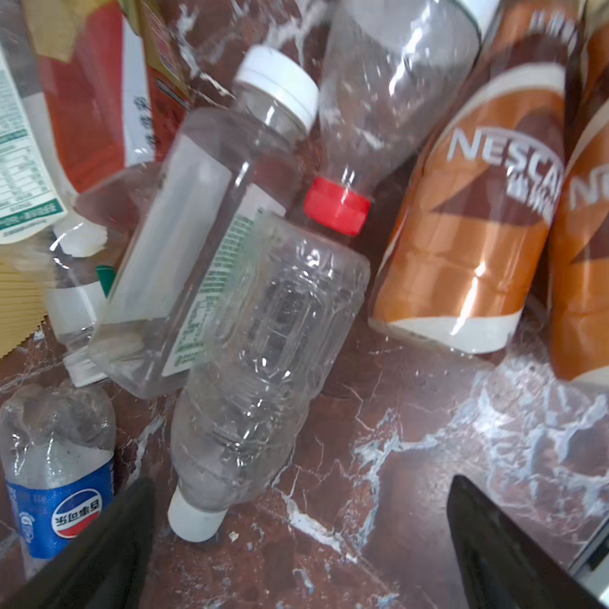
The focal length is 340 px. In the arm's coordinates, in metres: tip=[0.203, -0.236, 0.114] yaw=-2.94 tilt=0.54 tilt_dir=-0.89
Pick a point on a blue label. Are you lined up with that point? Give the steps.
Blue label: pixel (54, 512)
Where the gripper would land: (347, 399)
Error right in the picture ≈ -0.164 m
Error up in the picture ≈ -0.060 m
Picture right, in the arm's axes = (cos(yaw), sin(yaw)) = (cos(-2.94), sin(-2.94)) = (-0.980, -0.200)
Picture up, in the arm's axes = (-sin(yaw), cos(yaw)) = (0.200, -0.980)
Move = error right × picture right + error up × picture up = -0.164 × (-0.980, -0.200) + (-0.060) × (0.200, -0.980) = (0.149, 0.092) m
New position = tip + move = (0.203, -0.236) + (0.149, 0.092) = (0.352, -0.144) m
Distance to move = √(0.149² + 0.092²) = 0.175 m
Lined up (within 0.02 m)? 0.175 ≥ 0.02, so no
